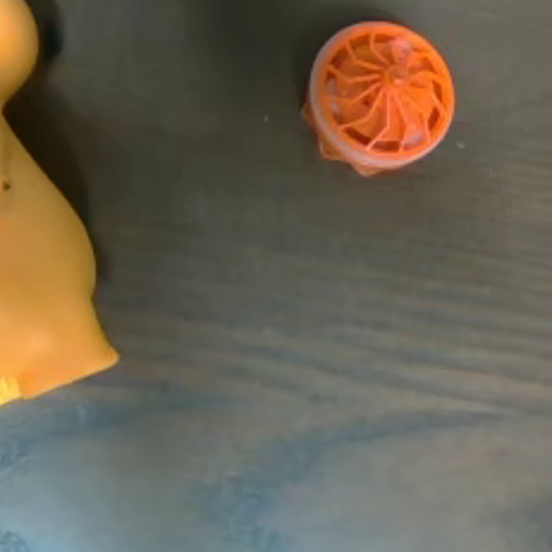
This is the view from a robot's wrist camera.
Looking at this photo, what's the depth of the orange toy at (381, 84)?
The orange toy at (381, 84) sits about 27 cm away.
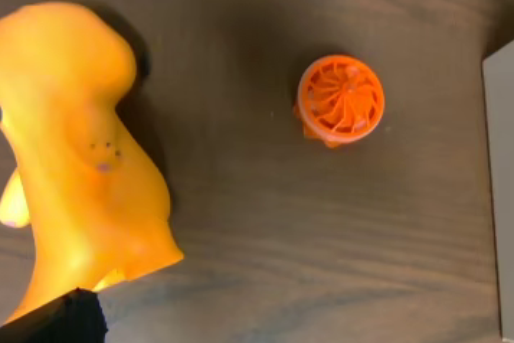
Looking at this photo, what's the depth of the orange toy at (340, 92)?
The orange toy at (340, 92) sits about 27 cm away.
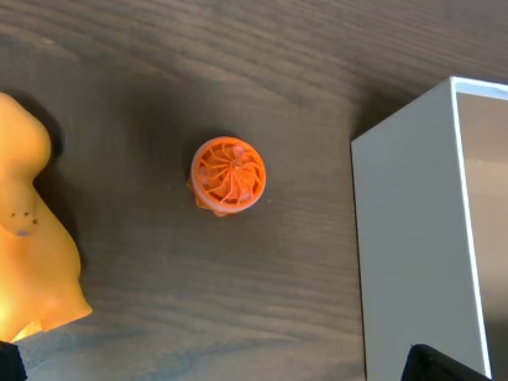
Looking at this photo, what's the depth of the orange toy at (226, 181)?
The orange toy at (226, 181) sits about 27 cm away.
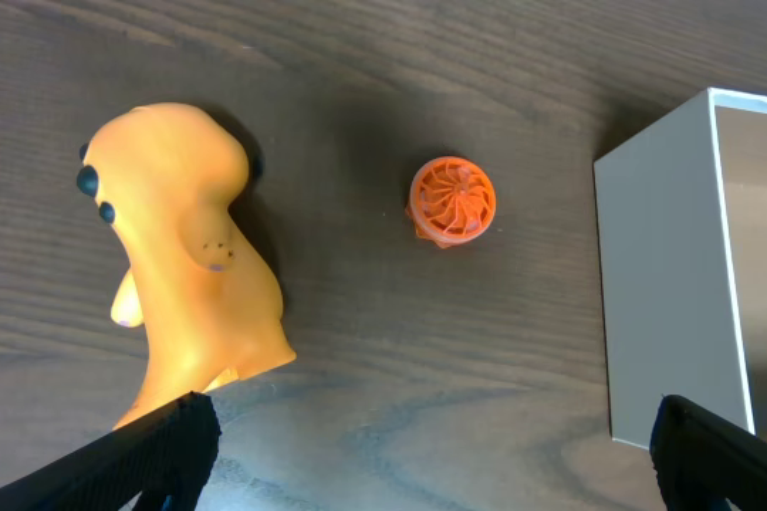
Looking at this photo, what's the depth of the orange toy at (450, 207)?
The orange toy at (450, 207) sits about 27 cm away.
